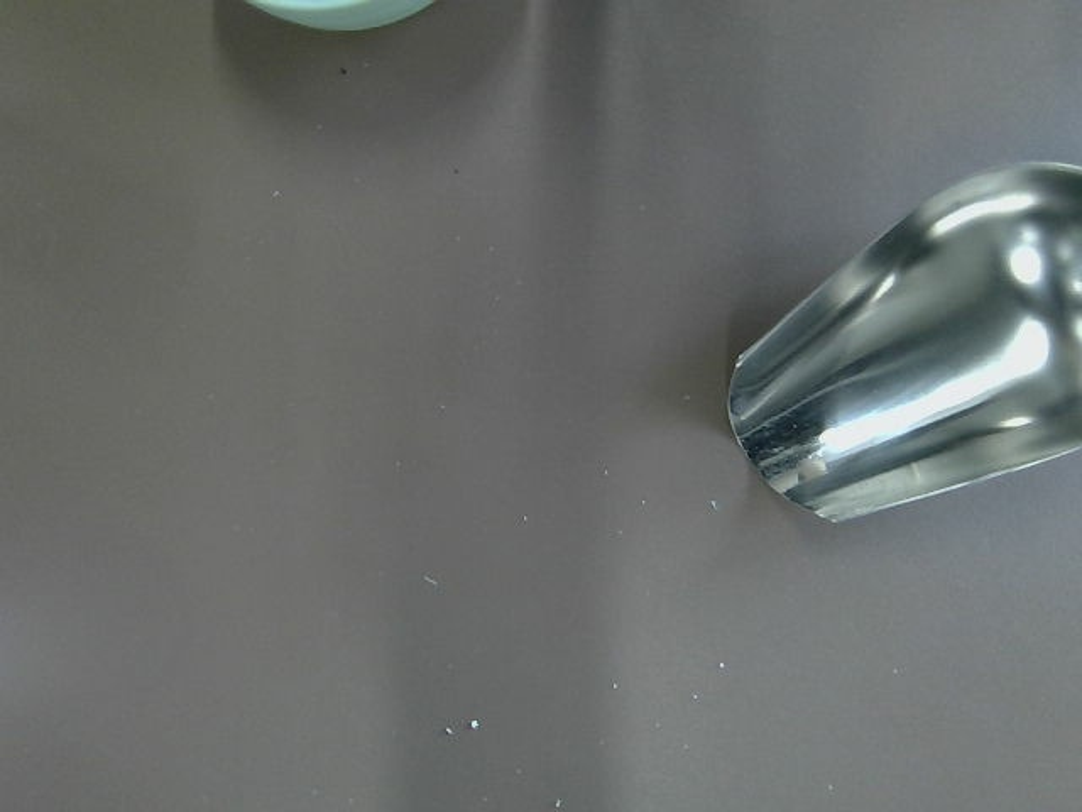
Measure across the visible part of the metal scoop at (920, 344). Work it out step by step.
Real size ≈ 9.4 cm
Endpoints: (887, 233), (962, 484)
Size in pixels = √((962 − 887)² + (484 − 233)²) = 262 px
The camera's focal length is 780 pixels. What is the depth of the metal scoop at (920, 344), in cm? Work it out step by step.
Depth = focal length × real size ÷ size in pixels = 780 × 9.4 ÷ 262 = 28.0 cm
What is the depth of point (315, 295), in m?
0.329
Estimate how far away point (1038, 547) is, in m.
0.298
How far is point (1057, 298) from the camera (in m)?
0.265
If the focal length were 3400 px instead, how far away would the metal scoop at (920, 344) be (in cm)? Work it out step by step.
Depth = focal length × real size ÷ size in pixels = 3400 × 9.4 ÷ 262 = 122.0 cm
